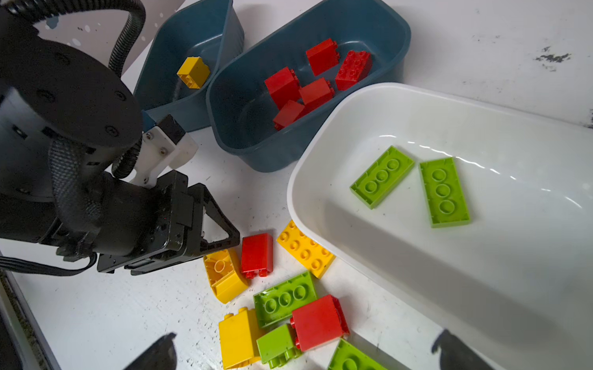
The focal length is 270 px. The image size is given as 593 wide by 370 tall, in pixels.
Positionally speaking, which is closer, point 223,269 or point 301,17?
point 223,269

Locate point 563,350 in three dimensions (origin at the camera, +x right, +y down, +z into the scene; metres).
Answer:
(0.187, 0.109, 0.172)

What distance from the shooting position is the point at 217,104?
0.370m

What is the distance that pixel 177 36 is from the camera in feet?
1.782

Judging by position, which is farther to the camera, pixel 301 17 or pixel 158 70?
pixel 158 70

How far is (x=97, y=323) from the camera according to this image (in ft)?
1.142

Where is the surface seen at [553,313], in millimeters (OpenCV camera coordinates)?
(192, 91, 186)

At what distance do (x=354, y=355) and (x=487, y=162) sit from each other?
207 millimetres

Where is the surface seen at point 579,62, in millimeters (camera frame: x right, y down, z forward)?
(293, -118, 265)

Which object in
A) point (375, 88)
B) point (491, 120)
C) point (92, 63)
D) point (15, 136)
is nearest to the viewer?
point (15, 136)

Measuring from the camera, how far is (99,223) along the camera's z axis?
0.186m

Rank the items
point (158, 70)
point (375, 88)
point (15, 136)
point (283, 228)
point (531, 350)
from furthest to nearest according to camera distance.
point (158, 70)
point (283, 228)
point (375, 88)
point (531, 350)
point (15, 136)

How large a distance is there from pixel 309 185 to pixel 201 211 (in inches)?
4.19

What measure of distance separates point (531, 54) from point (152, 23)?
822 millimetres

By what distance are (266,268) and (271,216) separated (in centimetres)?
6.6

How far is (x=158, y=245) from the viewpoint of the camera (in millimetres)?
206

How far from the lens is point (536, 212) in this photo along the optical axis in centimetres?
21.8

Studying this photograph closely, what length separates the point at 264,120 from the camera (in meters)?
0.397

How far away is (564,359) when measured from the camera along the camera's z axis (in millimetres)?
164

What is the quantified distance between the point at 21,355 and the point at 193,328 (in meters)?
0.278

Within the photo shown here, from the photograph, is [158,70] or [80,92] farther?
[158,70]

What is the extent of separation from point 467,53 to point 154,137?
1.210 feet

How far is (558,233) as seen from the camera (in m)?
0.206
